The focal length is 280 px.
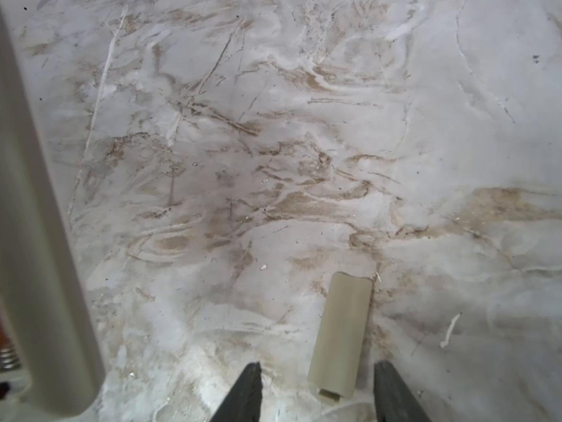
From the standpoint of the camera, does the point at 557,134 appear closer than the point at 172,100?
Yes

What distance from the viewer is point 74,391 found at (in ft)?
0.358

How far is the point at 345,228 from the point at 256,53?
0.182 metres

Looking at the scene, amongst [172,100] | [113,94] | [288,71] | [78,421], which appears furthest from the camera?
[113,94]

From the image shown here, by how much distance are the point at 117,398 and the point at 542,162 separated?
0.285 metres

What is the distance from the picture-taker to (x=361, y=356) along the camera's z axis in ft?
0.467

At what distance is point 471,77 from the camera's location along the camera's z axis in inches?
7.14

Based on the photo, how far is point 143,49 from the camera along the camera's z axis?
325 millimetres

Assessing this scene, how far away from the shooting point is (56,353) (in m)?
0.104

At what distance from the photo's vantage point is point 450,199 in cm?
15.6

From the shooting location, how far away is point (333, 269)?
0.165 metres

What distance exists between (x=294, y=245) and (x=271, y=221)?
24mm

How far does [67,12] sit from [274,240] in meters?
0.441

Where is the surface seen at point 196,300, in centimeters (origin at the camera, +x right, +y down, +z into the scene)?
(-5.2, 5.4, 18.9)

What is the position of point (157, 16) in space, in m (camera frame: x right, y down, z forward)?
(-0.135, -0.205, 0.343)

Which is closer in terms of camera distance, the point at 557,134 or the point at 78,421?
the point at 557,134

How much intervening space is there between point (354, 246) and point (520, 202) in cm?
9.6

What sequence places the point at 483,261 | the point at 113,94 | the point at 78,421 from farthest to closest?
the point at 113,94
the point at 78,421
the point at 483,261

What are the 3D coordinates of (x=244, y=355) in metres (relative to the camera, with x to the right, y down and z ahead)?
(-0.019, 0.078, 0.164)

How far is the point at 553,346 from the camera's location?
114 millimetres

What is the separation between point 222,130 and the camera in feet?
0.789

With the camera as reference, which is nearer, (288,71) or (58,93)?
(288,71)

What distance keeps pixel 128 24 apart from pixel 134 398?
1.187 ft
